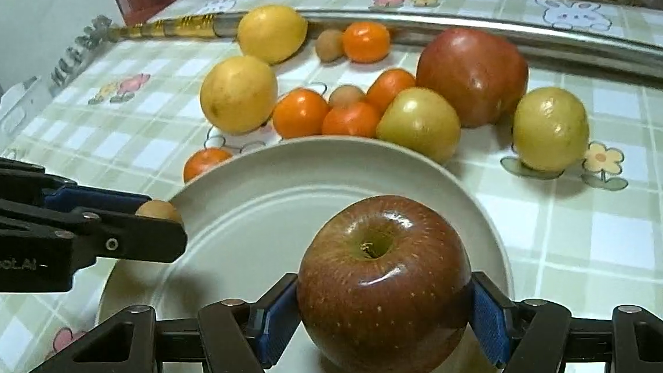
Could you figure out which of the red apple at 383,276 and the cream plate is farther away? The cream plate.
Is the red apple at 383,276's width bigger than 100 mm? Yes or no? No.
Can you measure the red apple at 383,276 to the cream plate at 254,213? 150 mm.
